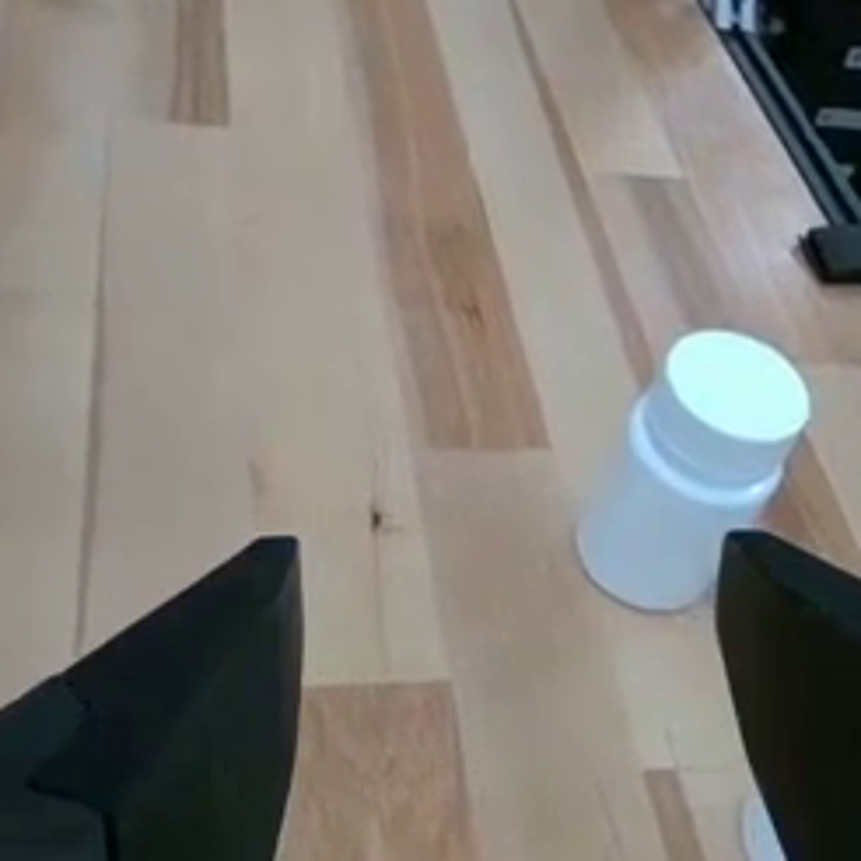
how long is the bottle seen at (x=719, y=414)
Give it in cm. No need to be exact. 8
How wide do my fingers need to spread to hold the bottle seen at (x=719, y=414) in cm? No need to be exact. 3
What's the distance from my viewpoint to the bottle seen at (x=719, y=414) in cm? No need to be exact. 26
